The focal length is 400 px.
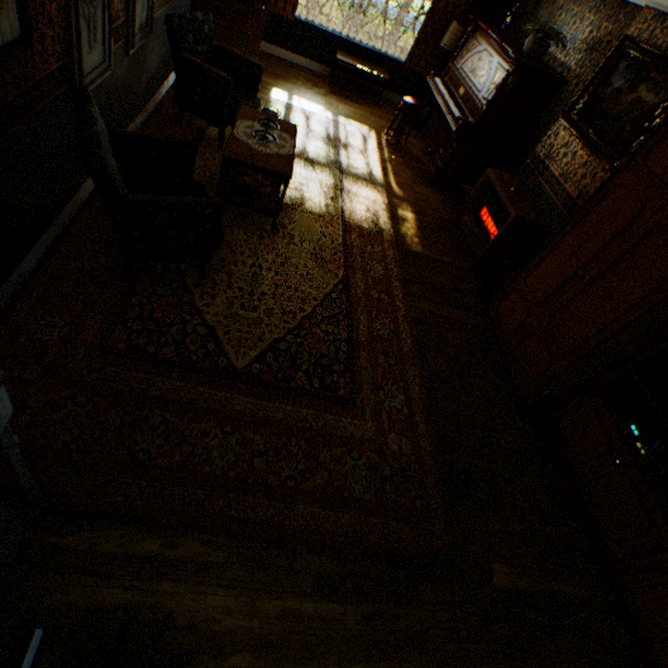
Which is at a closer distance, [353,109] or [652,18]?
[652,18]

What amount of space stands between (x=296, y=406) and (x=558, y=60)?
22.1 ft

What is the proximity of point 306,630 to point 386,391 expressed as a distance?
1831 millimetres

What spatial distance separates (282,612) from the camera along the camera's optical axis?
92.6 inches

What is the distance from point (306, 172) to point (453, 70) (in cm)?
409

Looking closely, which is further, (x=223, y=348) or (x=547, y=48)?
(x=547, y=48)

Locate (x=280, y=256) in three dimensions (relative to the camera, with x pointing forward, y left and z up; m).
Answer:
(4.23, 0.58, 0.84)

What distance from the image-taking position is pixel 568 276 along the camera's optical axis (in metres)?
3.95

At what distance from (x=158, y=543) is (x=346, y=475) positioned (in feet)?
4.23

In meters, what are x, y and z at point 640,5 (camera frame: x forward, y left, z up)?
(4.98, -3.68, 3.98)

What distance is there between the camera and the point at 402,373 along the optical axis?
384 cm

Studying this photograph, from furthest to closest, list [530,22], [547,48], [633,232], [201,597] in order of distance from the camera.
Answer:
[530,22]
[547,48]
[633,232]
[201,597]

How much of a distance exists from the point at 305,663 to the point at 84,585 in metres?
1.24

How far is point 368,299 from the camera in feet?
14.2

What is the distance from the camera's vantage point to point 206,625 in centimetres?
218

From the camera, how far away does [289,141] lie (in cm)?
439

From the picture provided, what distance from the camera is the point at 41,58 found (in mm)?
2410

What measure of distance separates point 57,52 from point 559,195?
533 centimetres

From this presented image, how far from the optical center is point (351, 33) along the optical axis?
8.20 metres

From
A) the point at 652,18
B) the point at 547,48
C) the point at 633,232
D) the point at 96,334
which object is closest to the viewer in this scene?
the point at 96,334

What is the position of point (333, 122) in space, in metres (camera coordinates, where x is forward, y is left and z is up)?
(7.10, 0.03, 3.81)

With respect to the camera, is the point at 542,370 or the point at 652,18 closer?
the point at 542,370

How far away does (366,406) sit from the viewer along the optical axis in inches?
135
